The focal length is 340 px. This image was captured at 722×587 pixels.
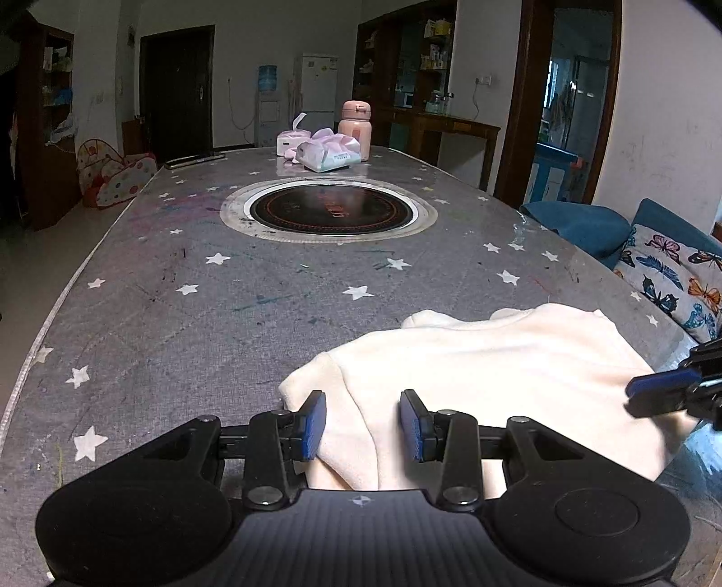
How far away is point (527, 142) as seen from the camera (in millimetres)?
2100

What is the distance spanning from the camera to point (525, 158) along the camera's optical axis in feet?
7.185

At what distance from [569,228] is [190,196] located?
1229mm

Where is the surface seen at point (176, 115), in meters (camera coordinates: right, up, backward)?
(-2.478, 2.685, -3.345)

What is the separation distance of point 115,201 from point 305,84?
272.5 cm

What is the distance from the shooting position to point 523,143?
6.890 ft

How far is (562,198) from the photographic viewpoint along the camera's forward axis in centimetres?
292.4

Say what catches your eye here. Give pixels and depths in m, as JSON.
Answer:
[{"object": "cream garment", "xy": [488, 361], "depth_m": 0.179}, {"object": "round inset cooktop", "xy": [330, 212], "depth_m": 0.450}, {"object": "pink bottle", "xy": [355, 129], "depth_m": 0.696}, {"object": "table", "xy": [181, 316], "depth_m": 0.239}]

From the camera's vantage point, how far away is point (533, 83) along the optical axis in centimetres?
179.9

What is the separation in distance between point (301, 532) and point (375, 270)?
27.8cm

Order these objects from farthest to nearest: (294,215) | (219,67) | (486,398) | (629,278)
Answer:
1. (219,67)
2. (629,278)
3. (294,215)
4. (486,398)

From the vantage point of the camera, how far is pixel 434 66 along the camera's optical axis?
2644 mm

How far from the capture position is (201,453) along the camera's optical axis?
0.228ft

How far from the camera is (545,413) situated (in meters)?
0.155

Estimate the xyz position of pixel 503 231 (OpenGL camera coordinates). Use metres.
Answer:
(0.206, 0.125, -0.449)

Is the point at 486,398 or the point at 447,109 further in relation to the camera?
the point at 447,109

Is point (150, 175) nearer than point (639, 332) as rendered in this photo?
No

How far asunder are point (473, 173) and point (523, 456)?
293.4 centimetres
